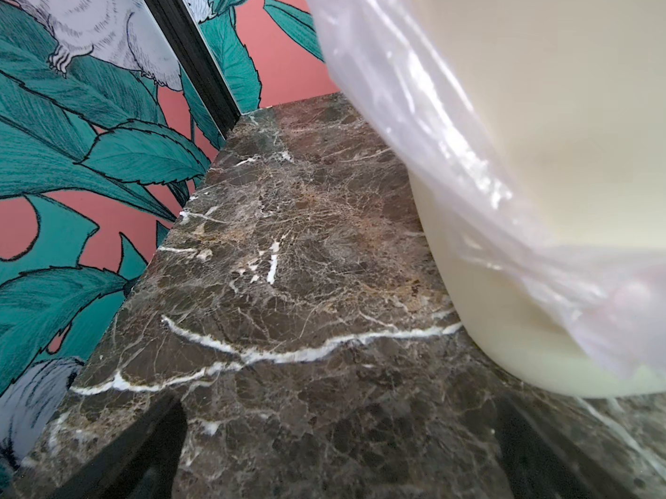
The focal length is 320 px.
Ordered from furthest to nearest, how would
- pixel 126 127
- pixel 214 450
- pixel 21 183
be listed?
pixel 126 127 → pixel 21 183 → pixel 214 450

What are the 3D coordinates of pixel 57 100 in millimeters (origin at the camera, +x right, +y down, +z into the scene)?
(-247, -125, 281)

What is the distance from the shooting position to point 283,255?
0.253 meters

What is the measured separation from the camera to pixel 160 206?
38.5 centimetres

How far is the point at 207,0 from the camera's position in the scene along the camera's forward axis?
380 mm

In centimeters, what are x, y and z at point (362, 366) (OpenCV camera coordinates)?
(1.6, 6.1, 18.1)

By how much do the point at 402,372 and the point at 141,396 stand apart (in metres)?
0.169

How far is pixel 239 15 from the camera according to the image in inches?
15.23

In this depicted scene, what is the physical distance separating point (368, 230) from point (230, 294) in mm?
114

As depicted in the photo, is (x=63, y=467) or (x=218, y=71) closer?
(x=63, y=467)

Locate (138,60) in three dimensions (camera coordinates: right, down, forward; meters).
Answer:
(-0.225, -0.206, 0.360)

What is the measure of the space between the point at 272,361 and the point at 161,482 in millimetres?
114

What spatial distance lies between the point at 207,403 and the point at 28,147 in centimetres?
25.0

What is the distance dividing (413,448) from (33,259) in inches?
12.48

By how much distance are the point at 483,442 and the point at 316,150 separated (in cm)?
27.2

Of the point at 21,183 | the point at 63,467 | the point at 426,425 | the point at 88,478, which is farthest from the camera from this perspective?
the point at 21,183

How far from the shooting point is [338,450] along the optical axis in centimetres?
16.1

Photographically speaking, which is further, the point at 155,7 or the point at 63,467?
the point at 155,7

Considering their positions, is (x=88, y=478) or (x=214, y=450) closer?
(x=88, y=478)

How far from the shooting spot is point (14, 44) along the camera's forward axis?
0.253 m

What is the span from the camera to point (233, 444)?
17.8 centimetres

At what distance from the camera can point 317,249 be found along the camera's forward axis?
0.246 m

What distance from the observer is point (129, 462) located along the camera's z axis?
74mm
